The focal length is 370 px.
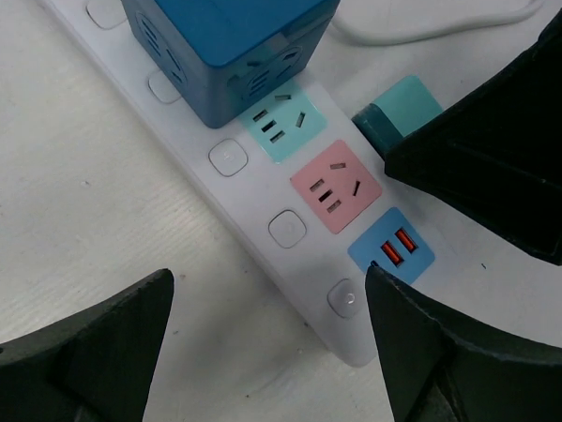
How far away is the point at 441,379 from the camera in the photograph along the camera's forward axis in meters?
0.079

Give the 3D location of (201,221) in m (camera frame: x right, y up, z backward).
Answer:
(-0.041, -0.006, -0.188)

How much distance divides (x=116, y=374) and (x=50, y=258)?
0.103 meters

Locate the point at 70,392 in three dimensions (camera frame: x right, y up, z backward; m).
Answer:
(-0.044, -0.038, -0.077)

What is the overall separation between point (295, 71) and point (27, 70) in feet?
0.434

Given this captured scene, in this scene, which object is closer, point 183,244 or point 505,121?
point 505,121

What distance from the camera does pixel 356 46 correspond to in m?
0.213

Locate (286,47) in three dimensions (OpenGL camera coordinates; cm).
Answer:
(0.2, 5.7, -12.8)

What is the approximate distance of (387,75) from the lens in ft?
0.705

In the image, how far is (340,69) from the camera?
8.27 inches

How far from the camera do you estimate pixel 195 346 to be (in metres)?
0.181

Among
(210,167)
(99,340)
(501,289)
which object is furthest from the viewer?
(501,289)

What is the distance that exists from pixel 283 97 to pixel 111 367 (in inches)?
5.05

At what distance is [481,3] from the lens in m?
0.231

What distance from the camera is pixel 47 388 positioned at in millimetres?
69

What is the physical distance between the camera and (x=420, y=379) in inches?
3.59

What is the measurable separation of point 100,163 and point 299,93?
0.340 feet

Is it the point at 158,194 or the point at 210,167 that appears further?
the point at 158,194

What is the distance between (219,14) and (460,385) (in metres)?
0.113

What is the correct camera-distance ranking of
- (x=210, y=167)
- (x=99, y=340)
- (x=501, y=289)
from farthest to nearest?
(x=501, y=289) → (x=210, y=167) → (x=99, y=340)

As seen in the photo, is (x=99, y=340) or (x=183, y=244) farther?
(x=183, y=244)

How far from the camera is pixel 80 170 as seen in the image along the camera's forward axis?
7.12 inches
